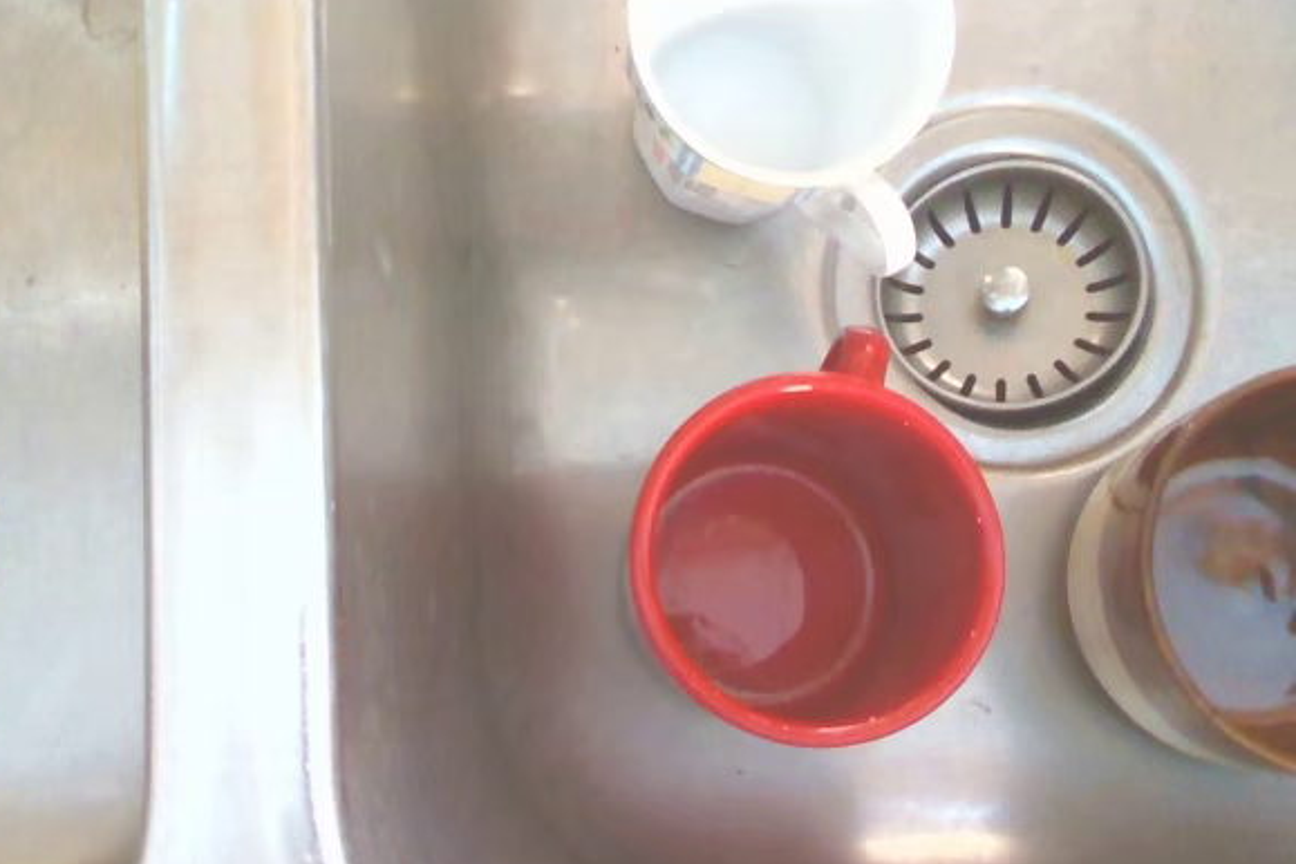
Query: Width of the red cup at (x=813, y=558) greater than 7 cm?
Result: yes
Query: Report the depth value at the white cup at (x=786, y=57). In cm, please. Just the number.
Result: 41.1
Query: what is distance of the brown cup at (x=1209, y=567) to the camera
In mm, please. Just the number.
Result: 433
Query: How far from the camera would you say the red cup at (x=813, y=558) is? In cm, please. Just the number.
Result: 43.0
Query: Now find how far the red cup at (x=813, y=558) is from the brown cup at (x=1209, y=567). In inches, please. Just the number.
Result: 5.0
